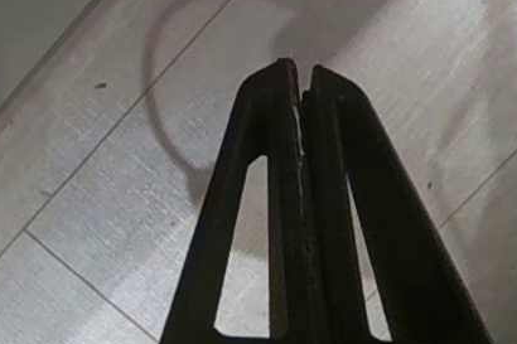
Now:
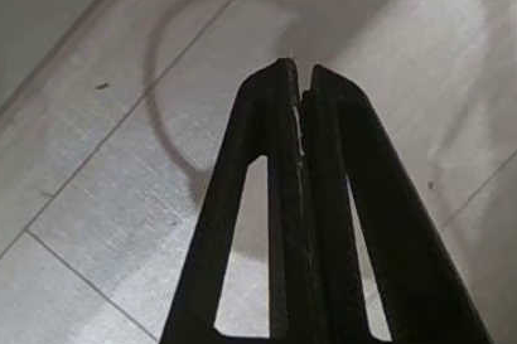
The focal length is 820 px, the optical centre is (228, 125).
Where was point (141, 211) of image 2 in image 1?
[140, 210]
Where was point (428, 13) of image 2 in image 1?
[427, 12]
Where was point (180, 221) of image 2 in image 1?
[179, 221]
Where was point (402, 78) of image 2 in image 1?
[401, 77]
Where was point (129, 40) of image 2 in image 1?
[127, 40]
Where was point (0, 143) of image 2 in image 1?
out of view
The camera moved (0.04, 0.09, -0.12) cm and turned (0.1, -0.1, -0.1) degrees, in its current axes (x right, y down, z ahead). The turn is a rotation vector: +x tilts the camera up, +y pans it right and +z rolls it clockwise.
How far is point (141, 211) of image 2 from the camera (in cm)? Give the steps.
In image 1: (140, 210)
Lens distortion: small
Without the rotation = (140, 210) rotated by (-0.1, 0.1, 0.1) degrees = (141, 211)
Parallax in x = 141 - 141 = 0 px, too small to triangulate
Estimated depth ~ 53.0 cm
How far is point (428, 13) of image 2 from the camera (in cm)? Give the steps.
In image 1: (427, 12)
Lens distortion: small
Without the rotation = (427, 12) rotated by (-0.1, 0.1, 0.1) degrees = (429, 14)
Parallax in x = 429 - 428 = 1 px, too small to triangulate
Estimated depth ~ 50.1 cm
